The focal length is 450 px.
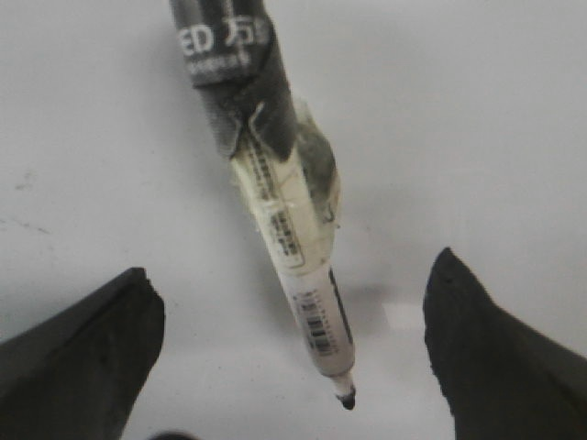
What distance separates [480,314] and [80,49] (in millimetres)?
115

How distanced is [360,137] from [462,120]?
2.9 centimetres

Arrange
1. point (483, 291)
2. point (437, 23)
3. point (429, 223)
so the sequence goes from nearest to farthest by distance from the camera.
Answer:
point (483, 291)
point (437, 23)
point (429, 223)

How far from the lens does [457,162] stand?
0.134 metres

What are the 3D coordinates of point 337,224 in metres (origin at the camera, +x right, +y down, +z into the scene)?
(0.013, 0.007, 0.136)

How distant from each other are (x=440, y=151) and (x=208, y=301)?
0.087 m

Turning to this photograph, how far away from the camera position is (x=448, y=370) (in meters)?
0.099

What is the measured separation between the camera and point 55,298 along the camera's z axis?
145mm

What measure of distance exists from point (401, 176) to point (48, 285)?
11.6 cm

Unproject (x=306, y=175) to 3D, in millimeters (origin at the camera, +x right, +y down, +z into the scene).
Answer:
(3, -6, 113)

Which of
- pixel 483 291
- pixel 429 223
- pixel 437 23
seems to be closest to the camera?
pixel 483 291

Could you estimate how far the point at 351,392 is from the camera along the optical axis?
145mm

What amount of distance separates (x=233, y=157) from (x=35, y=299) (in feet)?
0.290

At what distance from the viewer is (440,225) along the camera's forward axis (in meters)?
0.142

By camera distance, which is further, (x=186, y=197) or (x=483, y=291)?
(x=186, y=197)

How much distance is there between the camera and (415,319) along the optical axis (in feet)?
0.508

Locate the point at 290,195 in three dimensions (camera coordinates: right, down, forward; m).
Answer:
(-0.001, -0.001, 0.111)

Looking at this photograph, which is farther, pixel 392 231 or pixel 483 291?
pixel 392 231

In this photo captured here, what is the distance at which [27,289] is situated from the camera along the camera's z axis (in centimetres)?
14.4

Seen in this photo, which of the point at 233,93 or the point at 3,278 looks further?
the point at 3,278

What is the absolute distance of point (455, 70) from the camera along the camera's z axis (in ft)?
0.408

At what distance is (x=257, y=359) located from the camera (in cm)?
15.9

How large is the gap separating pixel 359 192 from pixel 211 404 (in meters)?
0.096
